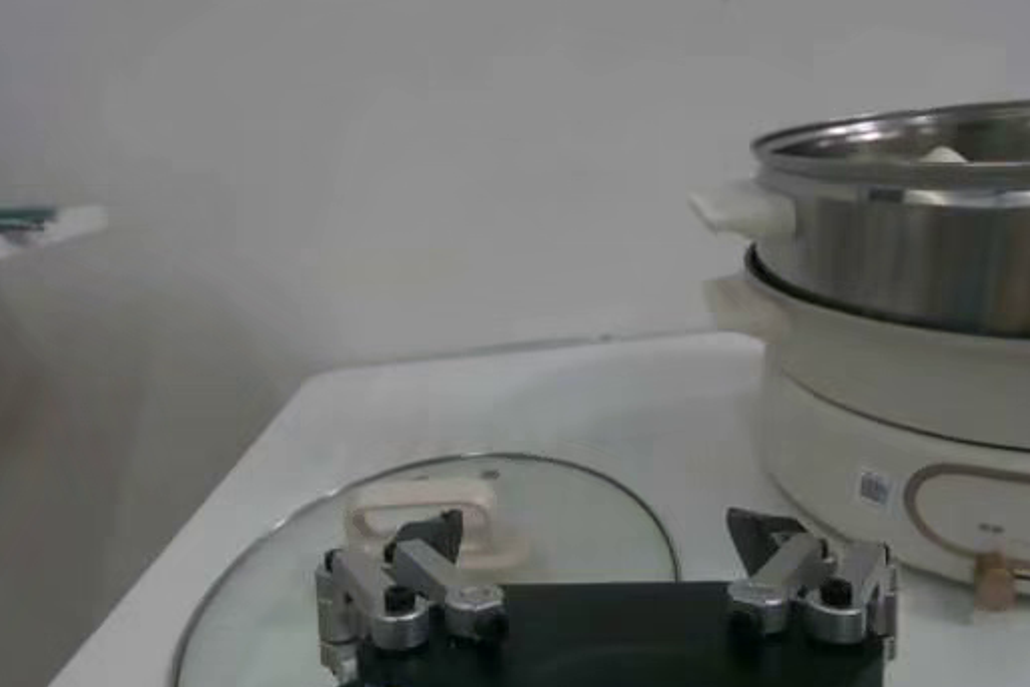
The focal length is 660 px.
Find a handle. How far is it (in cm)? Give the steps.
Position in the image: (738, 207)
Edge pixels: (694, 210), (794, 210)
Apparent span = 794 - 694 = 100 px
Actual span ≈ 5.6 cm
Distance = focal length · actual span / apparent span = 660 · 5.6 / 100 = 37.0 cm
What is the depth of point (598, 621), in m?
0.163
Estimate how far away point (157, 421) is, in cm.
74.5
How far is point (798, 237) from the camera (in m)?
0.344
